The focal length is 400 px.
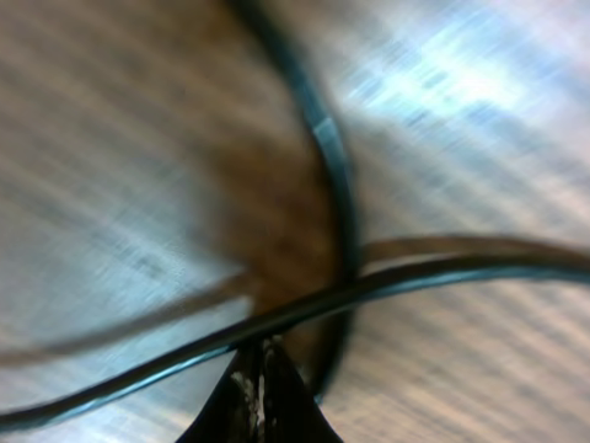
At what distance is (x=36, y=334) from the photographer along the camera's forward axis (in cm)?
9.1

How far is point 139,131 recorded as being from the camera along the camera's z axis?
68 millimetres

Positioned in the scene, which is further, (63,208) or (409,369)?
(409,369)

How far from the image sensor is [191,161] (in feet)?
0.233

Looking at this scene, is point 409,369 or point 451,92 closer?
point 451,92

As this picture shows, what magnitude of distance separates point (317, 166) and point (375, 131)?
1.1 cm

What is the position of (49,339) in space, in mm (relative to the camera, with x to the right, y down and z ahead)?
(-59, 28, 92)

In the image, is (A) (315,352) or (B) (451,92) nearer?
(B) (451,92)

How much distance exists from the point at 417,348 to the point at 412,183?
4.2 centimetres

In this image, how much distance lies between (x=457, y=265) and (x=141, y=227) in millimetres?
64

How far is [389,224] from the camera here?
0.078 meters

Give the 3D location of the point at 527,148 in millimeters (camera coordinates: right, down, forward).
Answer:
(40, -13, 71)

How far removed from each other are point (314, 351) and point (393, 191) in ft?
0.140

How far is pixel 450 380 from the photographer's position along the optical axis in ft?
0.324

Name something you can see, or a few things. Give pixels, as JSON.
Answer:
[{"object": "black cable", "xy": [119, 384]}]

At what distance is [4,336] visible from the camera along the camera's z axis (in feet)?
0.300

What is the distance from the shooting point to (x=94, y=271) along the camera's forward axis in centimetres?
8.2

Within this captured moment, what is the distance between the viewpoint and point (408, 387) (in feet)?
0.327
